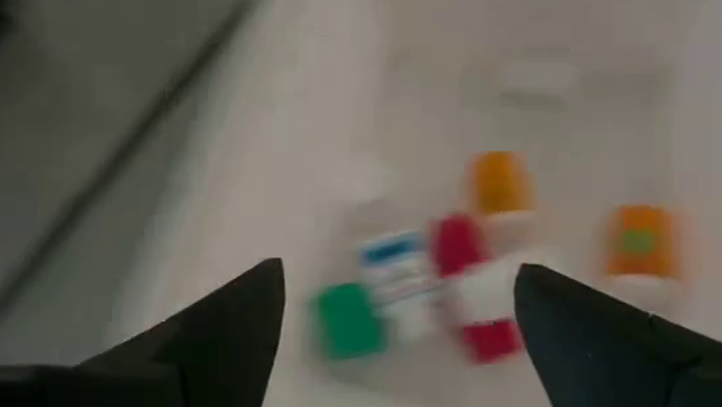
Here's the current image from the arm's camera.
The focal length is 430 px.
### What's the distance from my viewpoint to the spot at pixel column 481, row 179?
0.368 m.

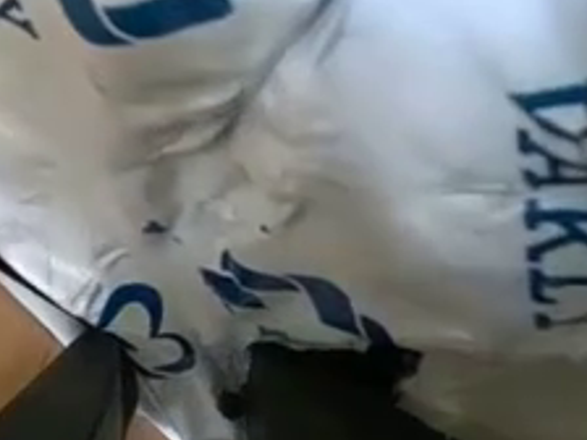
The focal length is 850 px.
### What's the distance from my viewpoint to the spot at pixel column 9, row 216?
0.085 m.

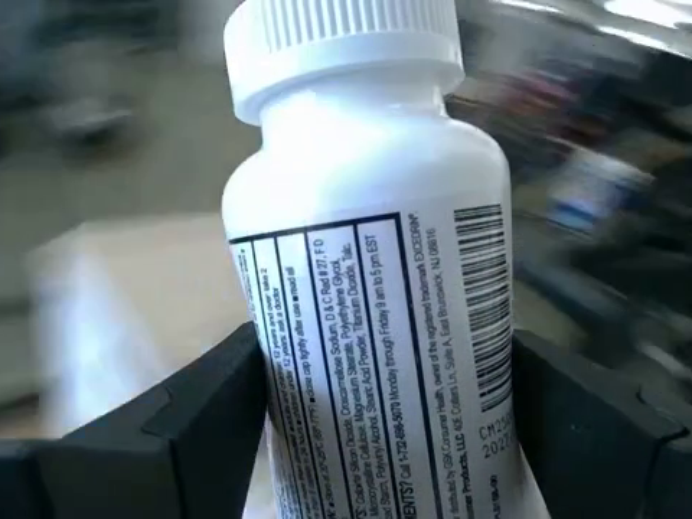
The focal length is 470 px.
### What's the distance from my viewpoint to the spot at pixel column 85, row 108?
2.874 m.

